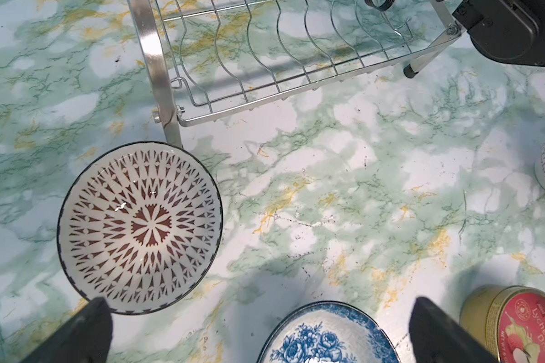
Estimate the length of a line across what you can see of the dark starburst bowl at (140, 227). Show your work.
Physical size ≈ 11.6 cm
Edge pixels: (68, 191), (211, 262)
Size in the image = sqrt((211 - 68)^2 + (262 - 191)^2) = 160 px
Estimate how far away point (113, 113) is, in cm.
30.6
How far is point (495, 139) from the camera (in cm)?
39.9
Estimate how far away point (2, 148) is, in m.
0.28
